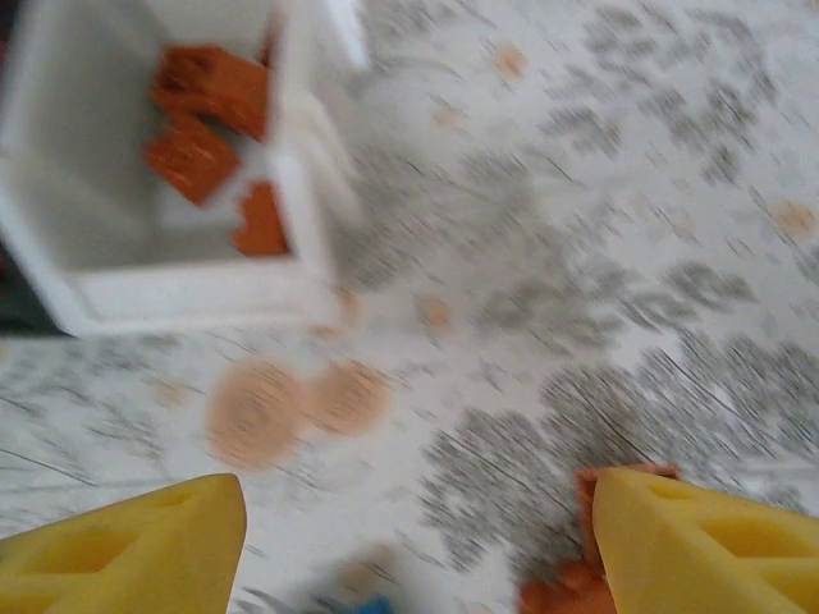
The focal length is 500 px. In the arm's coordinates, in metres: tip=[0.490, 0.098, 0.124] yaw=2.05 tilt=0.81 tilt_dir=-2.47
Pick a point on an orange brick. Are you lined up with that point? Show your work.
Orange brick: pixel (575, 592)
Spot straight below the gripper: (473, 493)
Gap right in the image ≈ 0.032 m
Gap up in the image ≈ -0.029 m
Image right, in the arm's axes = (cos(yaw), sin(yaw)) = (cos(2.05), sin(2.05)) = (-0.461, 0.887)
Image up, in the arm's axes = (-sin(yaw), cos(yaw)) = (-0.887, -0.461)
Move = gap right × image right + gap up × image up = 0.032 × (-0.461, 0.887) + (-0.029) × (-0.887, -0.461) = (0.011, 0.042) m
Goal = tip + move = (0.490, 0.098) + (0.011, 0.042) = (0.501, 0.140) m
Length of the move = √(0.011² + 0.042²) = 0.043 m
Lined up (within 0.02 m)? 0.043 ≥ 0.02, so no
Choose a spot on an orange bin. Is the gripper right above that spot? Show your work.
Orange bin: pixel (166, 283)
Spot straight below the gripper: (473, 493)
Gap right in the image ≈ -0.107 m
Gap up in the image ≈ 0.077 m
Image right, in the arm's axes = (cos(yaw), sin(yaw)) = (cos(2.05), sin(2.05)) = (-0.461, 0.887)
Image up, in the arm's axes = (-sin(yaw), cos(yaw)) = (-0.887, -0.461)
Move = gap right × image right + gap up × image up = -0.107 × (-0.461, 0.887) + 0.077 × (-0.887, -0.461) = (-0.019, -0.130) m
Goal = tip + move = (0.490, 0.098) + (-0.019, -0.130) = (0.471, -0.032) m
Length of the move = √((-0.019)² + (-0.130)²) = 0.131 m
Lined up (within 0.02 m)? 0.131 ≥ 0.02, so no
